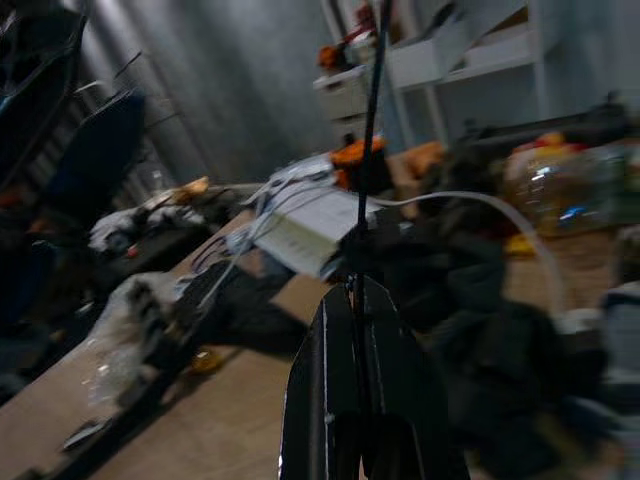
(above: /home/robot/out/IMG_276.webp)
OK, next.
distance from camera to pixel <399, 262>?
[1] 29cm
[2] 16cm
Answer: 1
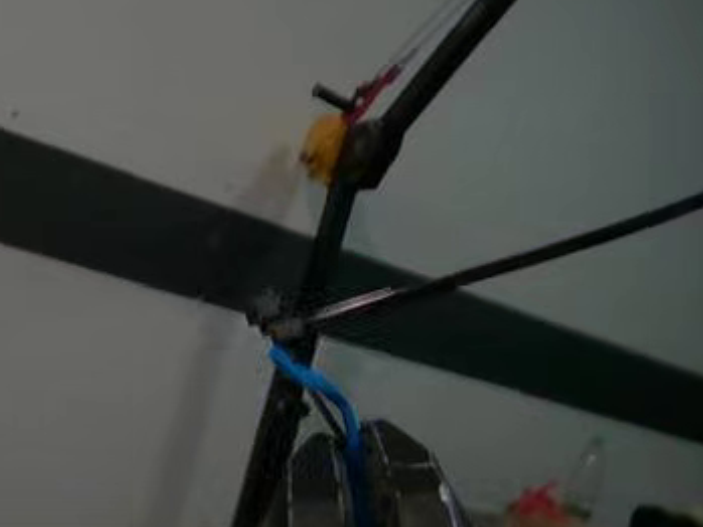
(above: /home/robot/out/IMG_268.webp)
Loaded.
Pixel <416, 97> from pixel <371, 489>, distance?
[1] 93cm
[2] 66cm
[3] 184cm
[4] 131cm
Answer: 4
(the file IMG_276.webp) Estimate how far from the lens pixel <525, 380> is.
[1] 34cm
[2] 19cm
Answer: 2
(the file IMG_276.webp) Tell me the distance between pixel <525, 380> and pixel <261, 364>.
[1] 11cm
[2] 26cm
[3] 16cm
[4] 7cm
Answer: 2
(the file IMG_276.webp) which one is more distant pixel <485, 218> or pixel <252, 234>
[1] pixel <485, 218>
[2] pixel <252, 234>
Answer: 2
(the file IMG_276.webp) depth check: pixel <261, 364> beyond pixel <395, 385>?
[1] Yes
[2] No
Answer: 1
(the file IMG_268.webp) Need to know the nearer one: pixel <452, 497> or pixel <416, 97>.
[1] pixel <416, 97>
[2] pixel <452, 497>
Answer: 2
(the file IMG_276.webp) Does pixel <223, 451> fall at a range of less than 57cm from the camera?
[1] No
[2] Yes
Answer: 2
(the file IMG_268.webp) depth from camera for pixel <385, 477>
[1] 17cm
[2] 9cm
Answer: 2
